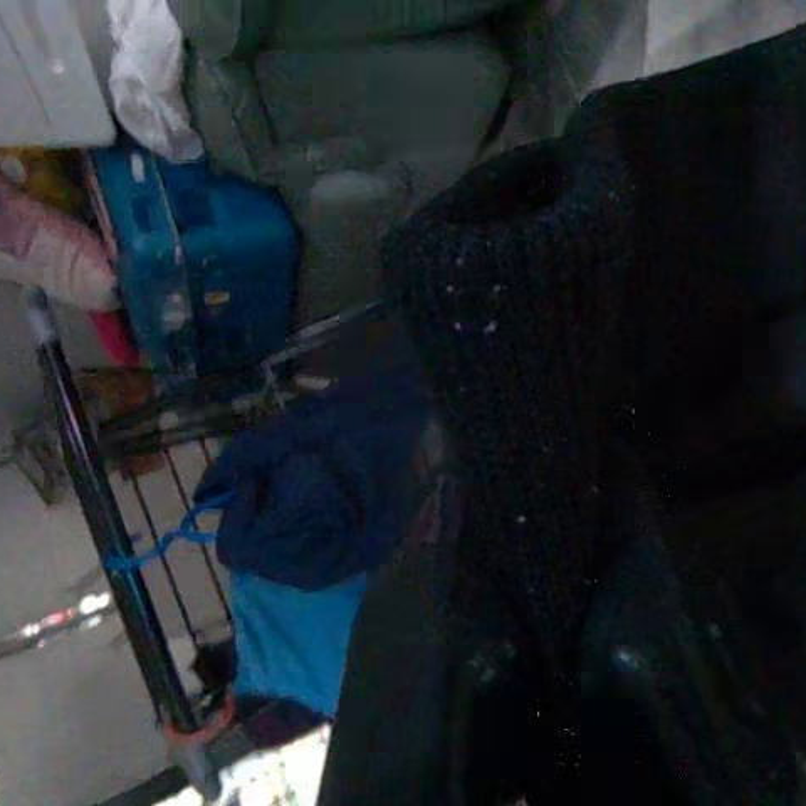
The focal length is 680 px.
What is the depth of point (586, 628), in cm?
6.1
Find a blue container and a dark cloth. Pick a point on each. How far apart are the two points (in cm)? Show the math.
Blue container: at (207, 242), depth ≈ 103.9 cm
Dark cloth: at (318, 479), depth ≈ 71.4 cm
Offset across the image ≈ 41.0 cm
Depth offset = 103.9 − 71.4 = 32.5 cm
Distance = √(offset across the image² + depth offset²) = √(41.0² + 32.5²) = 52.3 cm
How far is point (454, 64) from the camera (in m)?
1.040
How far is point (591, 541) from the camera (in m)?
0.064
